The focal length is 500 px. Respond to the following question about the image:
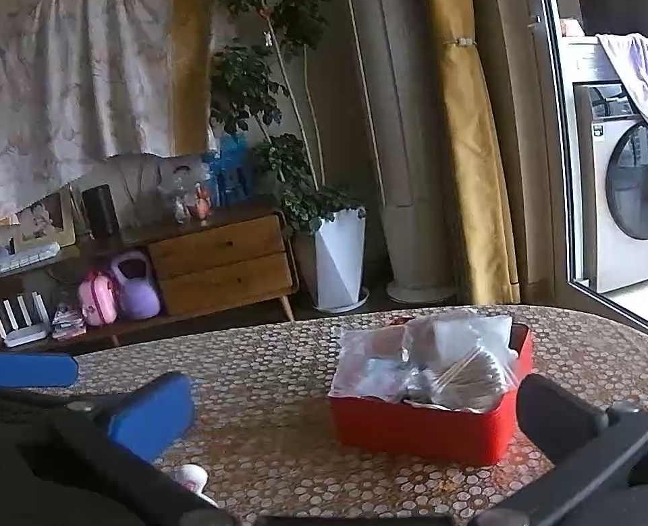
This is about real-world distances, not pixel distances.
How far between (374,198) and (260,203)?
1.486 ft

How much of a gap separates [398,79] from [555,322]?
4.115 feet

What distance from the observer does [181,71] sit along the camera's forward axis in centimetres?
184.7

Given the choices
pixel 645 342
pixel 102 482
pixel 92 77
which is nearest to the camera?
pixel 102 482

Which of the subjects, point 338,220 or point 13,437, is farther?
point 338,220

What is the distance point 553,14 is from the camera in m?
1.34

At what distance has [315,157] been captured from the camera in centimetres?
194.2

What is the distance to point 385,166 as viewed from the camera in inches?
72.60

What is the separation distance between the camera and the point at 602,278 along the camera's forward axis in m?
1.70

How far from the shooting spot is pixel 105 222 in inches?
78.05

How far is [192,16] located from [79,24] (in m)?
0.47

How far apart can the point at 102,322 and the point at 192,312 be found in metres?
0.38

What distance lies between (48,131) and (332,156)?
1.18 meters

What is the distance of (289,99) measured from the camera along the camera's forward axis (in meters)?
1.85

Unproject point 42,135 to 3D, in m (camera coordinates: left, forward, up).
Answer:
(1.176, 1.809, 0.521)

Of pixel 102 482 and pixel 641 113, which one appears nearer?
pixel 102 482

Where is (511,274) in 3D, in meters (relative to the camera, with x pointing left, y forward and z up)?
(-0.668, 1.716, -0.040)

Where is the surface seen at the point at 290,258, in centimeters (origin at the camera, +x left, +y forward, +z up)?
(12.4, 187.1, 1.6)

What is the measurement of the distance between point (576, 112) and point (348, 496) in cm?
158.4

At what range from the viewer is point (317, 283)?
196.5cm

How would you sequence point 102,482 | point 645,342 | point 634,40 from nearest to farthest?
point 102,482
point 645,342
point 634,40

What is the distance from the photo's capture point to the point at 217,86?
1.78m
